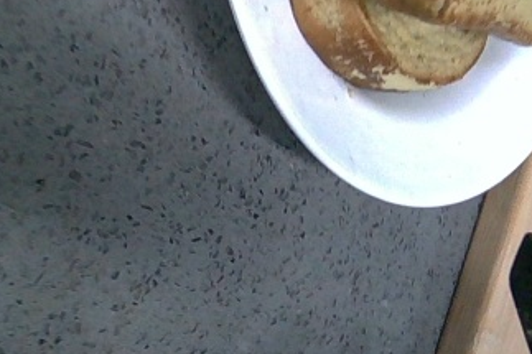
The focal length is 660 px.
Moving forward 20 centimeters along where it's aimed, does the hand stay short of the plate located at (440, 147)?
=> No
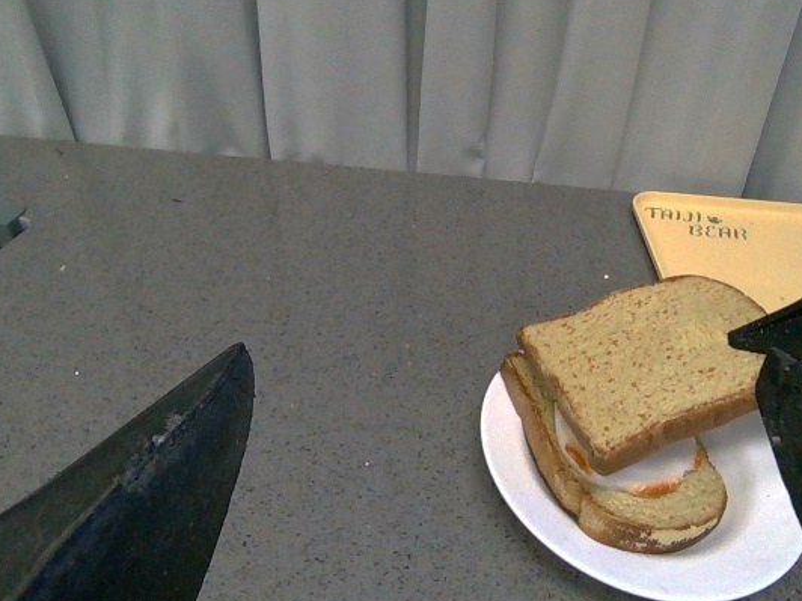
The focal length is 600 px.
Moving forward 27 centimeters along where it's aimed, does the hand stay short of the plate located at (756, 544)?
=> No
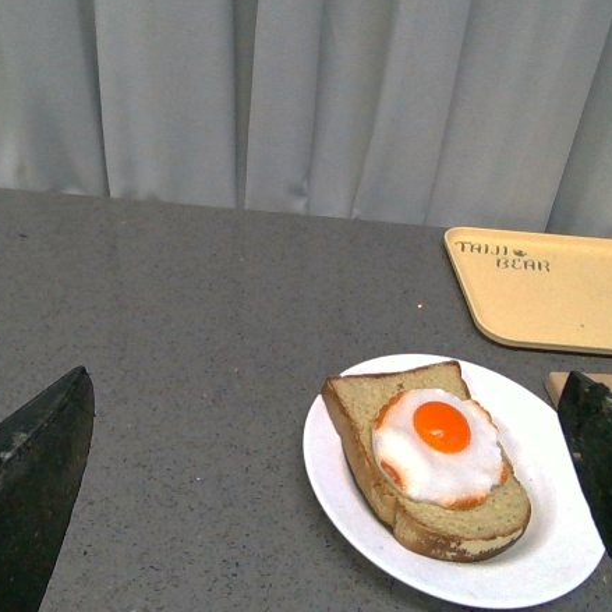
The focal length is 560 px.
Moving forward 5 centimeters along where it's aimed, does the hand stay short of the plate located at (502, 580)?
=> Yes
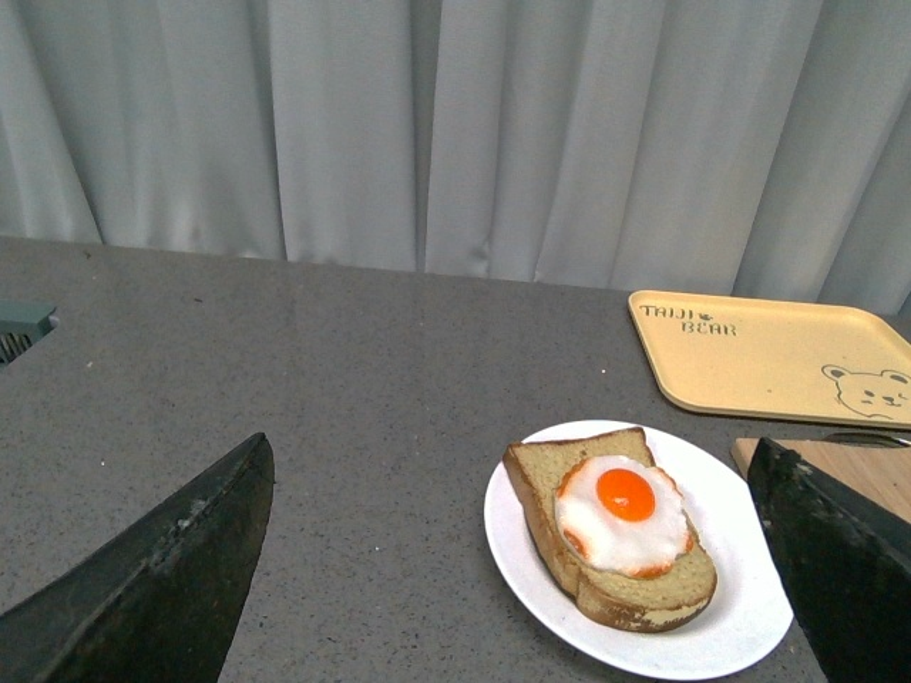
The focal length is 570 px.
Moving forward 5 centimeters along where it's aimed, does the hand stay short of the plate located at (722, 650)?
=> Yes
